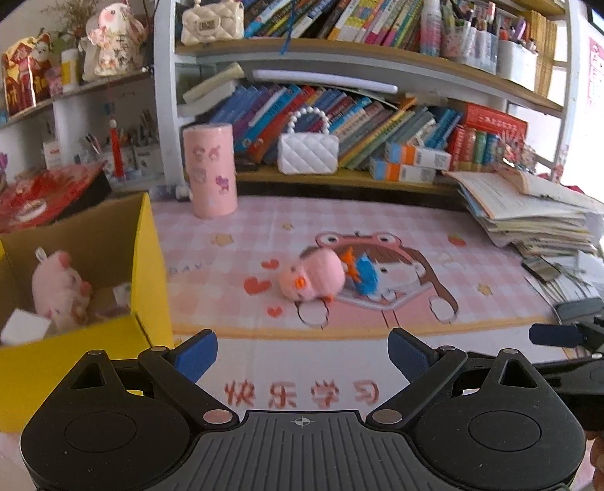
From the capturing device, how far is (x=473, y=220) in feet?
1.811

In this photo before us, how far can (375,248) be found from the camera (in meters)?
0.434

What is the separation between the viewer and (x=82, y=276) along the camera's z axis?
299 mm

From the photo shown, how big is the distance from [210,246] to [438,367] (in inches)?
15.44

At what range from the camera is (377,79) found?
619 mm

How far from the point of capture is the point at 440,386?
6.7 cm

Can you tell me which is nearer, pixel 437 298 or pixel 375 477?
pixel 375 477

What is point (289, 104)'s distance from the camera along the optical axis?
577mm

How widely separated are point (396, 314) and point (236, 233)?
277 mm

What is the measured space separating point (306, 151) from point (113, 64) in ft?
1.558

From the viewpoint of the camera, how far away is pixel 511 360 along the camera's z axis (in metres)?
0.071

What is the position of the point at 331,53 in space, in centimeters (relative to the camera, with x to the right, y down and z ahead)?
(6.4, -42.4, 53.3)

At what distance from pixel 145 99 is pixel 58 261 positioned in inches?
28.45

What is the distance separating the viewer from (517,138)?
563 mm

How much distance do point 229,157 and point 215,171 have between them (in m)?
0.035

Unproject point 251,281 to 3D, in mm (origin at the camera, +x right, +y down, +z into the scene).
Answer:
(-63, 45, 357)

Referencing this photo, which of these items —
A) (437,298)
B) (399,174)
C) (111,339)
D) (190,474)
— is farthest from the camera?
(399,174)

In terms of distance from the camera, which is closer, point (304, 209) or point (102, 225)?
point (102, 225)

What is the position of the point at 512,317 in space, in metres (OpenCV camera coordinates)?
(0.283, 0.092, 0.303)

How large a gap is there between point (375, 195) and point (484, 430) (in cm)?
62.6

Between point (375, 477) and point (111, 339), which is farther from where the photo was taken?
point (111, 339)

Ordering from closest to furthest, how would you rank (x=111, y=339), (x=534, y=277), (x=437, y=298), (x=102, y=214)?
(x=111, y=339) < (x=102, y=214) < (x=437, y=298) < (x=534, y=277)

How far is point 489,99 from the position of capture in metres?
0.684
